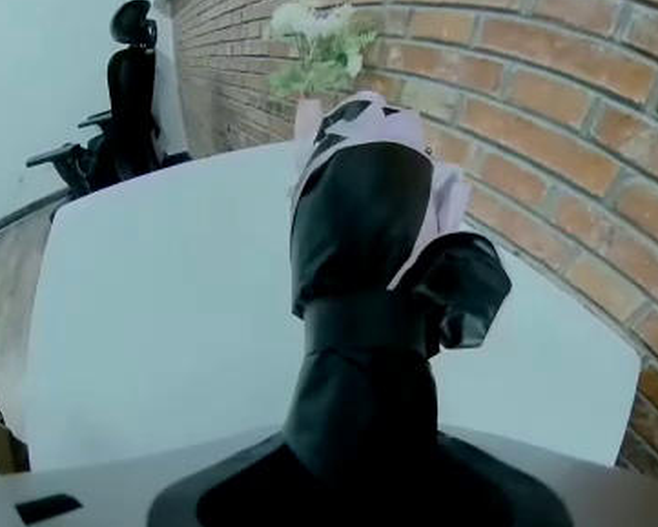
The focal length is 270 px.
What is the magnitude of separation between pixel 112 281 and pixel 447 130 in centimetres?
50.7

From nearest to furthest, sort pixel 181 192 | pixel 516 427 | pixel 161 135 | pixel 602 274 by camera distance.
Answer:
pixel 516 427
pixel 602 274
pixel 181 192
pixel 161 135

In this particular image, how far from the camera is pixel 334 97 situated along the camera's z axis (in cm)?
56.3

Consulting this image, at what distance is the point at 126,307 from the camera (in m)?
0.269

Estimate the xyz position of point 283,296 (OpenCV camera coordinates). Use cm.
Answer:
(-4.8, 3.4, 28.7)

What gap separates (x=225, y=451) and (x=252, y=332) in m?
0.107

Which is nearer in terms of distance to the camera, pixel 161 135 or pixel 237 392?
pixel 237 392

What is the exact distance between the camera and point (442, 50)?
1.104 feet

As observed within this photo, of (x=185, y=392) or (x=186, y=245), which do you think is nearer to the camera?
(x=185, y=392)

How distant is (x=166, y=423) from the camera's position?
0.185 meters

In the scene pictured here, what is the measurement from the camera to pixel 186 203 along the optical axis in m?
0.423

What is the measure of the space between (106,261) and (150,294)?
0.110 metres

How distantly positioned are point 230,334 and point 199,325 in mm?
35

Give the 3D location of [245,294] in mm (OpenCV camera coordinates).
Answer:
(-89, 32, 287)

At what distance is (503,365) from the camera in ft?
0.740

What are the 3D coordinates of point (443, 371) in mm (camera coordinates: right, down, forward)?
(103, 98, 224)

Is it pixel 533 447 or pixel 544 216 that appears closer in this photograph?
pixel 533 447

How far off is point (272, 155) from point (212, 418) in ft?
1.690

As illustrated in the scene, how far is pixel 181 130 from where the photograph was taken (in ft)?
7.107

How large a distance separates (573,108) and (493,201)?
167 millimetres

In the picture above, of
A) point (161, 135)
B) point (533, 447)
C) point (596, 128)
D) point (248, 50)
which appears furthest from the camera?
point (161, 135)

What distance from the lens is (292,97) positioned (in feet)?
2.300

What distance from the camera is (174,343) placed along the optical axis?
240 mm
